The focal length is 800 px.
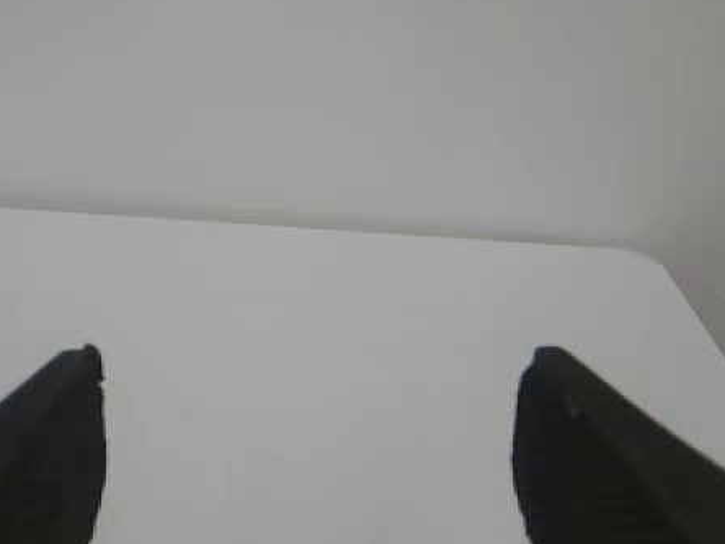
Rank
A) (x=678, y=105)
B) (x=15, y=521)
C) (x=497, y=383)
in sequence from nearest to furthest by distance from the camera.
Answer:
(x=15, y=521) → (x=497, y=383) → (x=678, y=105)

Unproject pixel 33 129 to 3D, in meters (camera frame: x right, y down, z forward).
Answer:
(-0.283, -0.122, 0.669)

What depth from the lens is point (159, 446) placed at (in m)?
0.478

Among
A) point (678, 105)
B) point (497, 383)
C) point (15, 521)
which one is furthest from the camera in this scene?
point (678, 105)

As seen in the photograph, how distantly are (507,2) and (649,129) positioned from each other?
169 mm

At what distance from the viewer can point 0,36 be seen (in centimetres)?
61.8

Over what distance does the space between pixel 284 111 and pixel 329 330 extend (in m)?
0.202

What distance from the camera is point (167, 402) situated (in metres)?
0.510

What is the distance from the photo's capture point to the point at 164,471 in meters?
0.464

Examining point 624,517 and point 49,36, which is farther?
point 49,36

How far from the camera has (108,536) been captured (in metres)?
0.425

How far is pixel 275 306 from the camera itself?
606 millimetres

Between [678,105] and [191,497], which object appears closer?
[191,497]

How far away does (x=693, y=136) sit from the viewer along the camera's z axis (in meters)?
0.691

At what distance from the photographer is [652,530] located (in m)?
0.084

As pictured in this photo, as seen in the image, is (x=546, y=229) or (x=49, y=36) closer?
(x=49, y=36)

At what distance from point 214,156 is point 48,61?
0.514ft

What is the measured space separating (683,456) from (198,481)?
40.2 centimetres

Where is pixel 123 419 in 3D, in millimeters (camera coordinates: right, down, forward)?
(-147, 90, 494)

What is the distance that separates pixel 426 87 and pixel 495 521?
0.356 meters

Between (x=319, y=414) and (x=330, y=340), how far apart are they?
7.5cm

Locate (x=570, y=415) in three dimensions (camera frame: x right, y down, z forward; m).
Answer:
(0.025, 0.017, 0.102)

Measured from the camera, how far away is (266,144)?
688 millimetres
